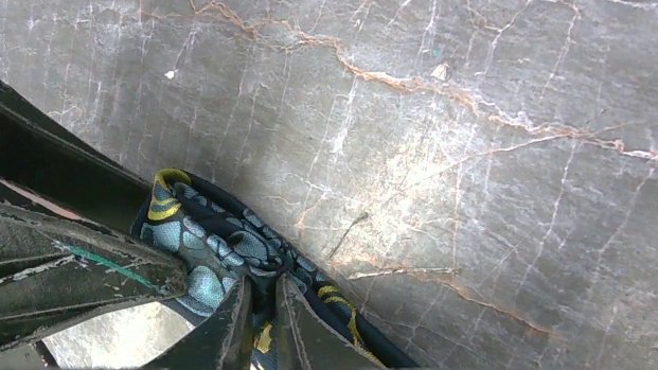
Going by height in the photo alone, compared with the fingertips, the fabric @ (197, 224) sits higher.
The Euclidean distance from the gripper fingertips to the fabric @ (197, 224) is 30 mm.
